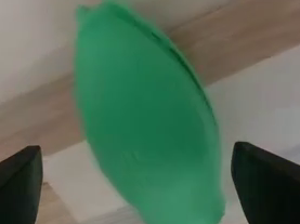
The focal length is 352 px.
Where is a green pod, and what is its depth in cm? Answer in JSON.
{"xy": [145, 151], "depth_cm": 11.7}
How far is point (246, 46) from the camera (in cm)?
13.8
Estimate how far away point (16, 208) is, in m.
0.08
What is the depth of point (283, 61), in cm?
13.9
